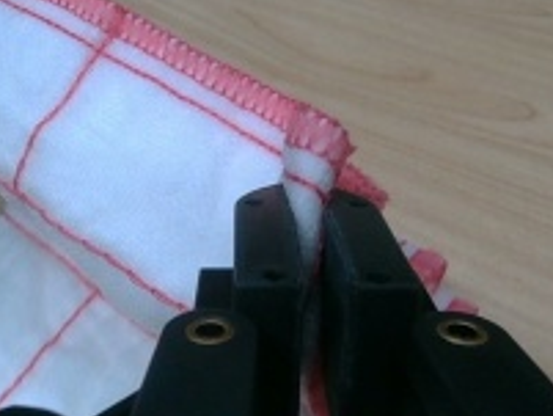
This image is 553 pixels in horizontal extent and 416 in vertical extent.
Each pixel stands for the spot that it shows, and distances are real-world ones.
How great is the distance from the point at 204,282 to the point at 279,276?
0.017 meters

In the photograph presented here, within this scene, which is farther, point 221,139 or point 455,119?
point 455,119

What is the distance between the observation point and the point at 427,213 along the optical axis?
0.197m

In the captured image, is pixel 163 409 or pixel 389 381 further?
pixel 389 381

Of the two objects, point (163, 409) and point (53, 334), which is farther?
point (53, 334)

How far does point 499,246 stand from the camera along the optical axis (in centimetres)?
18.7

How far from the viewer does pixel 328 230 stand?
9.0 cm

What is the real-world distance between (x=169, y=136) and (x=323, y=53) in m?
0.165

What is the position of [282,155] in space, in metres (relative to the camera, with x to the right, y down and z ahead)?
(0.001, -0.008, 0.097)

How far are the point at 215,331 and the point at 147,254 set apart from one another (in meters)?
0.034

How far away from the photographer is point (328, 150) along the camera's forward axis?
94 mm

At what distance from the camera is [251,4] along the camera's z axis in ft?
0.935

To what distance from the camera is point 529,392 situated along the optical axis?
62 millimetres

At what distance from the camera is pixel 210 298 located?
0.274ft

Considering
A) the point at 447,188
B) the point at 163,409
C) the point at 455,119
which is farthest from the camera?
the point at 455,119

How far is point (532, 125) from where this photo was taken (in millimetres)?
219

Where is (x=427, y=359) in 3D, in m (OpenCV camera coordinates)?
(0.017, 0.017, 0.068)

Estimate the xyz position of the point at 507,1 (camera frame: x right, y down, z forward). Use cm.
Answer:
(10.1, -9.1, 27.0)

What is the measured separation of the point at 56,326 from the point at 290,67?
0.144 m

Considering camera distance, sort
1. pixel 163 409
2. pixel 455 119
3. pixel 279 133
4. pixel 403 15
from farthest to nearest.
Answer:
pixel 403 15 → pixel 455 119 → pixel 279 133 → pixel 163 409

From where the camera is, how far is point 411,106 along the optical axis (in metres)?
0.230

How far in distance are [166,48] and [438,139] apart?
131 millimetres

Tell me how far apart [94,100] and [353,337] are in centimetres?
7.0
